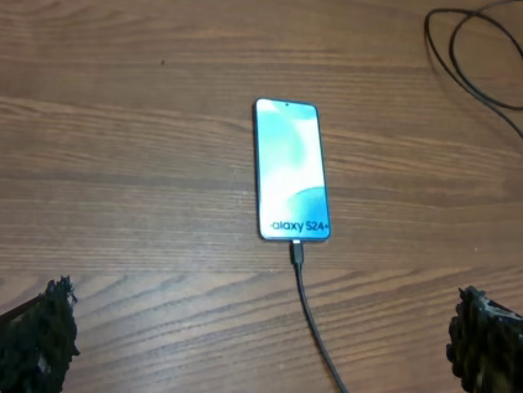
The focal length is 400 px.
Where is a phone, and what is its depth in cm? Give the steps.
Pixel: (290, 174)
Endpoints: (257, 170), (323, 168)
Apparent size = √((323 − 257)² + (170 − 168)²) = 66 px
Real size ≈ 7.3 cm
Distance from the camera = focal length × real size ÷ apparent size = 400 × 7.3 ÷ 66 = 44.2 cm
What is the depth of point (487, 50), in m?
0.631
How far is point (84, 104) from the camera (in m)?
0.386
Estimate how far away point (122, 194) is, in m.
0.366
